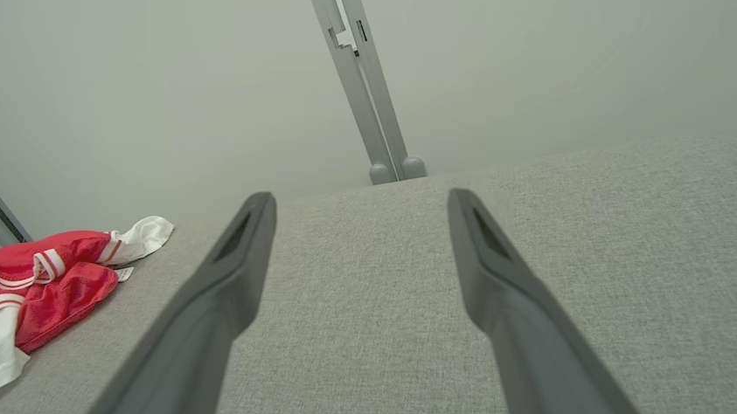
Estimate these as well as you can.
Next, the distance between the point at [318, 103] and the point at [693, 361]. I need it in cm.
66.8 centimetres.
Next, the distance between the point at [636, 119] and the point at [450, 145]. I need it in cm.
29.6 centimetres.
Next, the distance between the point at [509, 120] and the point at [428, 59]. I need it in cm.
17.3 centimetres.
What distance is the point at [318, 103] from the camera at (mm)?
781 millimetres.
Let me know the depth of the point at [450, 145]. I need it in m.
0.787 metres.
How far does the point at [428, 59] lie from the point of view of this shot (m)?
0.704 metres.
